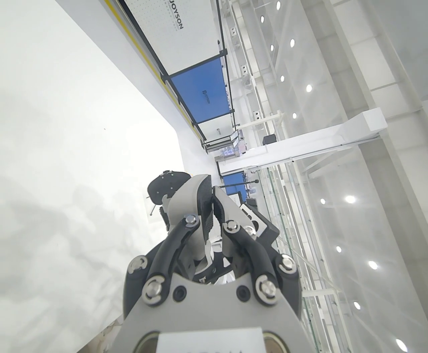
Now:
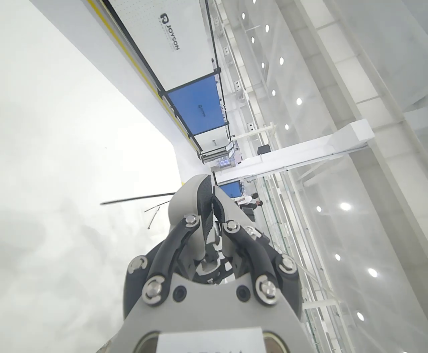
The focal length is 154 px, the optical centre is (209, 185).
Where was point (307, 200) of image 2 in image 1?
[311, 192]
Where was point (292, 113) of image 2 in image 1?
[300, 101]
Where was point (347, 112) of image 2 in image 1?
[360, 99]
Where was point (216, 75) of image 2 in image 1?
[222, 57]
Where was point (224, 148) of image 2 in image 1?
[229, 137]
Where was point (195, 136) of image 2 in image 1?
[199, 124]
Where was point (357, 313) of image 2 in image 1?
[354, 303]
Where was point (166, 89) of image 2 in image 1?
[169, 73]
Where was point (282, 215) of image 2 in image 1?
[285, 207]
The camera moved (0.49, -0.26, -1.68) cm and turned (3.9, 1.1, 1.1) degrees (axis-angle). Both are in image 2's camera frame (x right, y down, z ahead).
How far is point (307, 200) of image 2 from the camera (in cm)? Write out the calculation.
In image 1: (311, 192)
Lens distortion: small
With the camera's turn undone = (311, 192) rotated by (-3.9, -1.1, -1.1) degrees = (308, 200)
Shift in x = 308 - 307 = 1 px, too small to triangulate
Depth by eye ~ 373.8 cm
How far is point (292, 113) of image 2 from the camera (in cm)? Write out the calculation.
In image 1: (300, 101)
Lens distortion: small
With the camera's turn undone = (300, 101) rotated by (-3.9, -1.1, -1.1) degrees = (292, 113)
Shift in x = 292 - 292 = 0 px, too small to triangulate
Depth by eye ~ 346.7 cm
